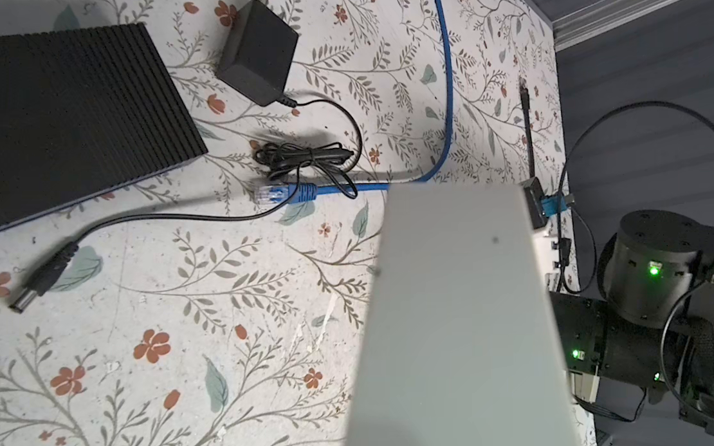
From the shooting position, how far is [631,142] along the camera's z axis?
70.3cm

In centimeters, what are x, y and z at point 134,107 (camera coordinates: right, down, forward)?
(-10.5, -5.2, 24.6)

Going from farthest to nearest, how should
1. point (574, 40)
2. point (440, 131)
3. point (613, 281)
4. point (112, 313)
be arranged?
point (574, 40), point (440, 131), point (613, 281), point (112, 313)

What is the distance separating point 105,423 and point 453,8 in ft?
1.621

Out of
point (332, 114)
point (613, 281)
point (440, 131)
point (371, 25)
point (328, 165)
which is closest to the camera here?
point (613, 281)

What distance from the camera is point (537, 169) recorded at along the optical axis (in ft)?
2.053

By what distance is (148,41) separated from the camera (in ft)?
0.834

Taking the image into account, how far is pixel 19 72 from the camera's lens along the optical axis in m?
0.219

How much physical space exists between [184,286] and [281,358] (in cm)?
7.6

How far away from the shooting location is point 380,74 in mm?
414

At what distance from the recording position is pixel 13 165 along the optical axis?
0.697 feet

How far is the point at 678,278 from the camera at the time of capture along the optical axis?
0.787ft

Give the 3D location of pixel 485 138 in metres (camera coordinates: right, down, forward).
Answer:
(0.165, -0.100, 0.531)

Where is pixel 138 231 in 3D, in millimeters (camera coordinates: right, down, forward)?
(-112, 5, 264)

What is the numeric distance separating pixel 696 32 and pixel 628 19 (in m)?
0.120

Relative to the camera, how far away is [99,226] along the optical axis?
25.2 cm

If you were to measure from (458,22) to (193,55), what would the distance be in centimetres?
34.0

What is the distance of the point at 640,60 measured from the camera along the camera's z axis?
2.297 ft

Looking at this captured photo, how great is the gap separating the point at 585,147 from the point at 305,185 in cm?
66.2

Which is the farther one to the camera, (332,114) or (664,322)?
(332,114)

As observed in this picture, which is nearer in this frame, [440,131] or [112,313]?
[112,313]

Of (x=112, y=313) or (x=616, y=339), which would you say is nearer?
(x=112, y=313)

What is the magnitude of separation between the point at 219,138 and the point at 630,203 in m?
0.697
